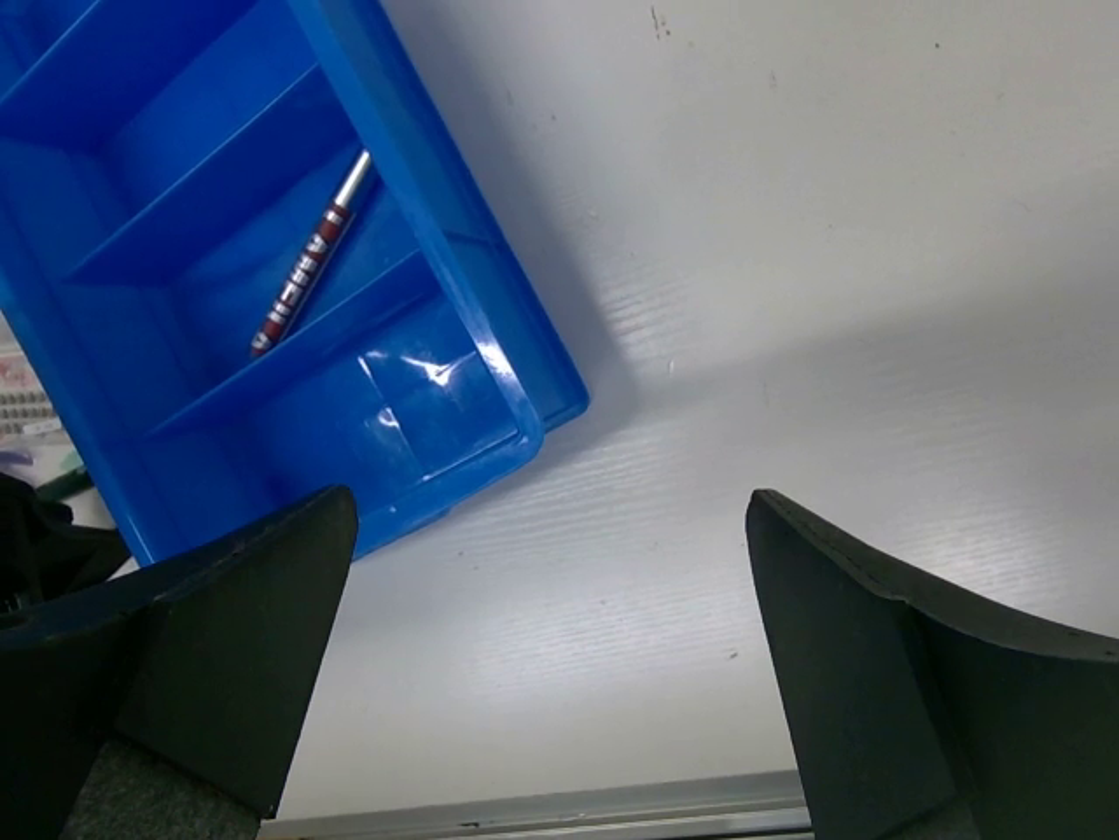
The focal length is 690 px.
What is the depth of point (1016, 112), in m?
0.254
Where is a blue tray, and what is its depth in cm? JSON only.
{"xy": [180, 135], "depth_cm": 35.0}
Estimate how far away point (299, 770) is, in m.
0.400
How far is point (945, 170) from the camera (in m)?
0.264
